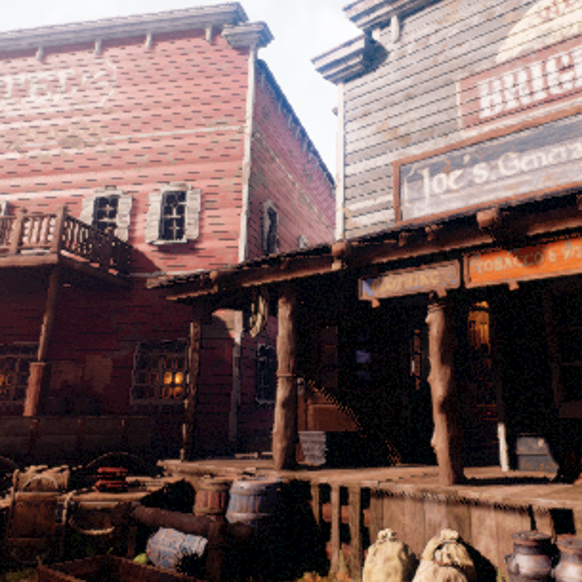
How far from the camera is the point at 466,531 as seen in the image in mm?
6407

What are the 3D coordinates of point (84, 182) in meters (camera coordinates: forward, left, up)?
(17.46, 5.79, 3.19)

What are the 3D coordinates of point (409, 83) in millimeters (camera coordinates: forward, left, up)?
(9926, -2035, 3596)

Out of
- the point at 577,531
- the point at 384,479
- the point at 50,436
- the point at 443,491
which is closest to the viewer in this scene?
the point at 577,531

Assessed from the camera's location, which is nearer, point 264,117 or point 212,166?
point 212,166

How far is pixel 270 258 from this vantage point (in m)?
8.48

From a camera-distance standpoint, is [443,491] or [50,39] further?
[50,39]

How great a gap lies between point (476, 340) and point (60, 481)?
341 inches

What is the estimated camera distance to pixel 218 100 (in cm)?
1680

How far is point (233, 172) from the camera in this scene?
16.3 m

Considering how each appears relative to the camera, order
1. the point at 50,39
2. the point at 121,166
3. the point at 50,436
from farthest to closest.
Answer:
the point at 50,39
the point at 121,166
the point at 50,436

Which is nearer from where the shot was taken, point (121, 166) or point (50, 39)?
point (121, 166)

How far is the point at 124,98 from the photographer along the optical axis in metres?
17.6

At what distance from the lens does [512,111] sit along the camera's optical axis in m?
8.47

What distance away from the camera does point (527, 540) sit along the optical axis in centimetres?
549

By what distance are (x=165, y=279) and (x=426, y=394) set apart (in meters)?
4.53

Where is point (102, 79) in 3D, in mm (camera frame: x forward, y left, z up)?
(17970, 5660, 6436)

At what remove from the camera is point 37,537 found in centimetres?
811

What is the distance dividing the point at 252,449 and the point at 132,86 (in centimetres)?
1066

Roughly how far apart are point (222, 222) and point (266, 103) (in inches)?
167

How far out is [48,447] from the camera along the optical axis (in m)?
10.3

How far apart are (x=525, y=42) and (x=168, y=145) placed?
36.0 ft

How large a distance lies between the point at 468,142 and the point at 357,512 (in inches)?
171
